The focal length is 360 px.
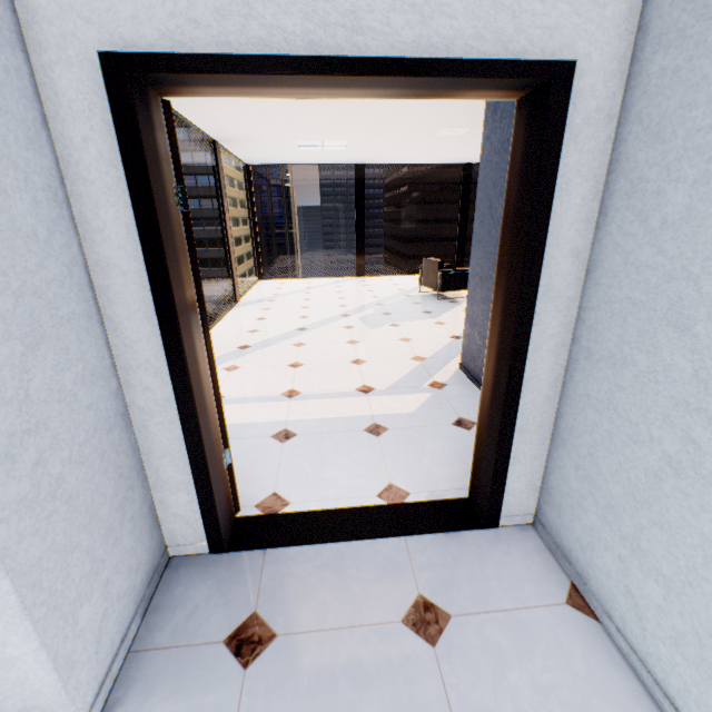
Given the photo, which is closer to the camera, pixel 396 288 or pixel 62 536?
pixel 62 536

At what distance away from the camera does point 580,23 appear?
47.8 inches

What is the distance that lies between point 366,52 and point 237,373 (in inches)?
135

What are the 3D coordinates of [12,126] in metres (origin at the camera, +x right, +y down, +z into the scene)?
(-1.00, -0.67, 1.04)

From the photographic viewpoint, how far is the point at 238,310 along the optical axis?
6.89 m

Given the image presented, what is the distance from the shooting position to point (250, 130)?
5844 mm

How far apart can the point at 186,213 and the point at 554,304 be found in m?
1.65

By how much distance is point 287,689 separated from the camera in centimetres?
132

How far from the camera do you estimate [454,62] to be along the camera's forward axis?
120cm

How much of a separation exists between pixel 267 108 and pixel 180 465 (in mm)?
4845

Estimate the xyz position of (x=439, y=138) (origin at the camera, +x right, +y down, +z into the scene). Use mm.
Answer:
(1574, -4076, 6672)

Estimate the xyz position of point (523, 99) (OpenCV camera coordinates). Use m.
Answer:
(0.67, -1.02, 1.42)

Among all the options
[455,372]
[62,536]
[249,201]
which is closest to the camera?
[62,536]

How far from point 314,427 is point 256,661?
169 cm

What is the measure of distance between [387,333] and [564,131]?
4.13 metres

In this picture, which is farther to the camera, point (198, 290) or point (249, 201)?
point (249, 201)

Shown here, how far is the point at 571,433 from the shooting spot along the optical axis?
1.67 meters

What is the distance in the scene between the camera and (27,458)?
1.03m

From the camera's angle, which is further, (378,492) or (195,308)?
(378,492)

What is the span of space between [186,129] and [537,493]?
7273 cm

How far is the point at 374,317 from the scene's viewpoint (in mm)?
6258

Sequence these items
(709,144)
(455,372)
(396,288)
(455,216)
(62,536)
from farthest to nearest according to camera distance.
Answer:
(455,216), (396,288), (455,372), (62,536), (709,144)

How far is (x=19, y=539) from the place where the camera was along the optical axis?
99 centimetres
